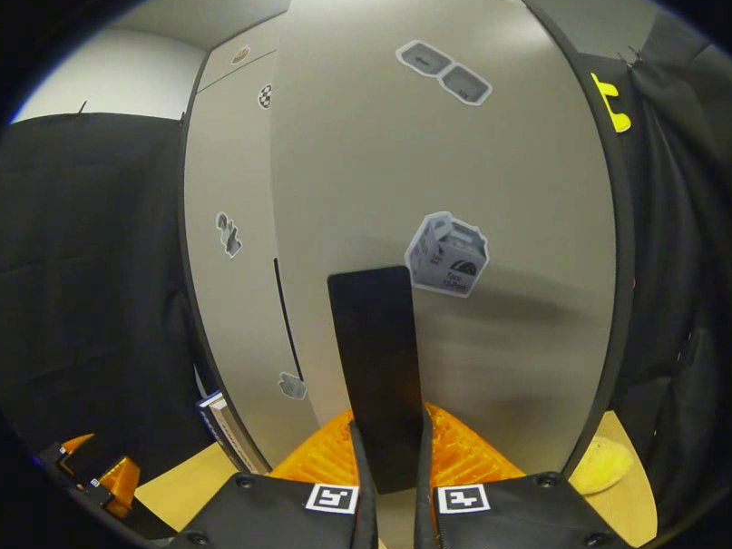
How far is the surface at (389, 319) from me, looking through this camera? (Unit: mm) Tell me briefly.
Answer:
Somewhere near 117 mm.
Please tell me the depth of the surface at (407, 433) as seen from the camera. (Unit: mm) Answer in a sentence.
Answer:
The camera is 117 mm from the surface at (407, 433).
please estimate depth for the surface at (514, 289)
(Unit: mm) Answer in a sentence.
Answer:
It's 128 mm away.
depth of the surface at (467, 326)
(Unit: mm) Tell me briefly.
Answer:
135 mm or so.
